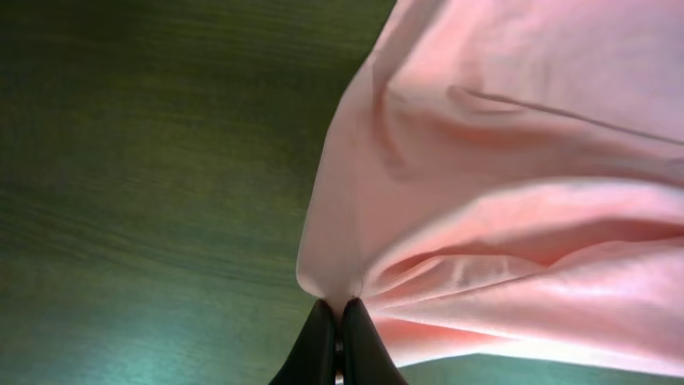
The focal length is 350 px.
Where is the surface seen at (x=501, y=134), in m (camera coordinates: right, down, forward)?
(0.118, -0.044, 0.258)

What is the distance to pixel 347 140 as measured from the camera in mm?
264

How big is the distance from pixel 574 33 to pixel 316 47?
192 millimetres

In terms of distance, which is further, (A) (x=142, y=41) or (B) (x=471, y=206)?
(A) (x=142, y=41)

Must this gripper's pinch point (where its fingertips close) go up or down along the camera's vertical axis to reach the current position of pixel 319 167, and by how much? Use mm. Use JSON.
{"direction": "up", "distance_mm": 53}

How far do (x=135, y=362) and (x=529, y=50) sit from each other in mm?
385

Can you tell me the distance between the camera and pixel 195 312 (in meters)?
0.267

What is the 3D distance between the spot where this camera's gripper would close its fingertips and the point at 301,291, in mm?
176

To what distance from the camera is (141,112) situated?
270mm

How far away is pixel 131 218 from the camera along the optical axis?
270 millimetres

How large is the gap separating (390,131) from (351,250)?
9.4 centimetres

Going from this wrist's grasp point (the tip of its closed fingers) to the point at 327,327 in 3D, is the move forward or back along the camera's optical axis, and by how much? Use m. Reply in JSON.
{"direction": "back", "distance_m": 0.020}

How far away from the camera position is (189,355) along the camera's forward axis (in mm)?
267

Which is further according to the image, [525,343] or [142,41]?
[142,41]

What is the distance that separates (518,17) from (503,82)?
0.161 ft

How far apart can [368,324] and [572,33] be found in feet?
0.933

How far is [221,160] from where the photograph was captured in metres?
0.267

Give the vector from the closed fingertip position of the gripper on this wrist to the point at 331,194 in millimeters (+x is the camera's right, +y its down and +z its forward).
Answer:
(-8, -33, 169)

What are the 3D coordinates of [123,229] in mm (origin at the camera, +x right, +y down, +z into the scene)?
(-173, 29, 270)

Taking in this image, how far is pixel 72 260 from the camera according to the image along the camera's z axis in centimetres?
27.2

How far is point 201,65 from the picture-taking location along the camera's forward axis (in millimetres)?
269

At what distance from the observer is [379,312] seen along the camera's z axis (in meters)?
0.248

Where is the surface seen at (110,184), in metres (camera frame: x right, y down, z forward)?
(-0.183, -0.007, 0.271)

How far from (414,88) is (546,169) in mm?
114
